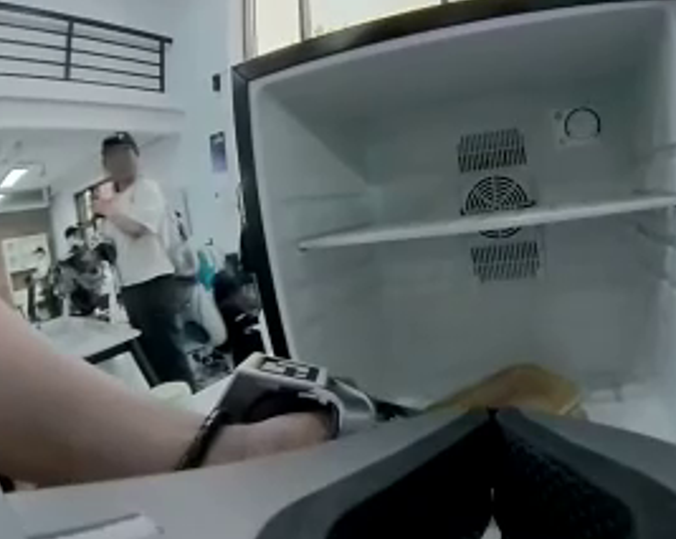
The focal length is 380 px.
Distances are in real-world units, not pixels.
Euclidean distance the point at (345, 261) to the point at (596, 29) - 361 mm.
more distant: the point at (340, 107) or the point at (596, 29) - The point at (340, 107).
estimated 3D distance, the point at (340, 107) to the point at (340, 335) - 253 mm.
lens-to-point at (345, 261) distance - 472 mm.
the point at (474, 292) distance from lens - 491 mm.
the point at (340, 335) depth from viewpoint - 452 mm.
